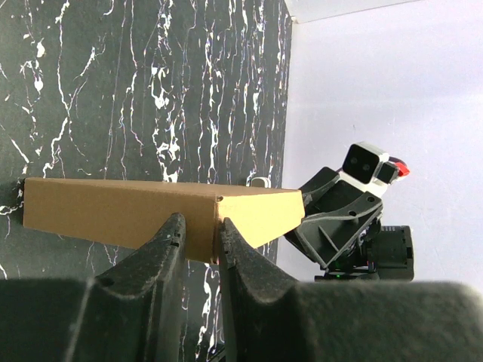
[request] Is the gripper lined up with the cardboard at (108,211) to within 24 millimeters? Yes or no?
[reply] No.
